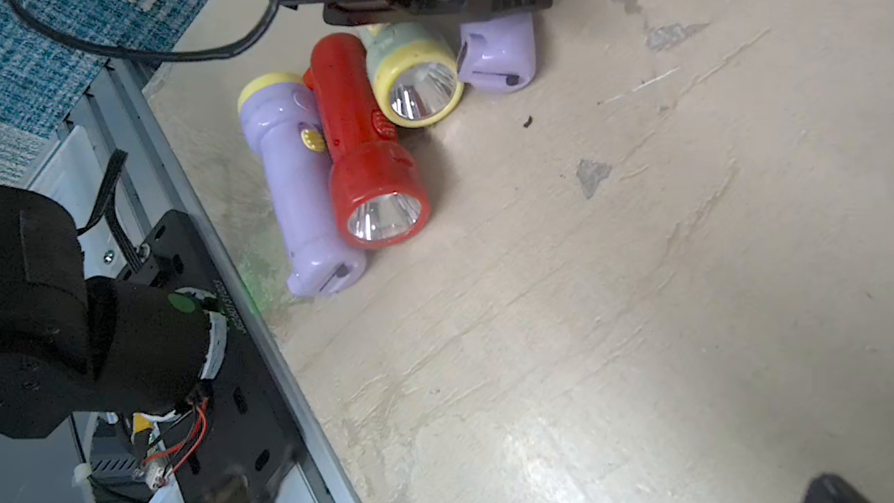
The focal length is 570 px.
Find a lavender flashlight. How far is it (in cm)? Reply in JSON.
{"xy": [278, 103], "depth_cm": 32.0}
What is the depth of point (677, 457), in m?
0.21
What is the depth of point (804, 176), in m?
0.22
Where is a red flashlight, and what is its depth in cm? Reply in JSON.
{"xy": [378, 194], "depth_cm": 27.0}
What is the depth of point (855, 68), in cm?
22.4
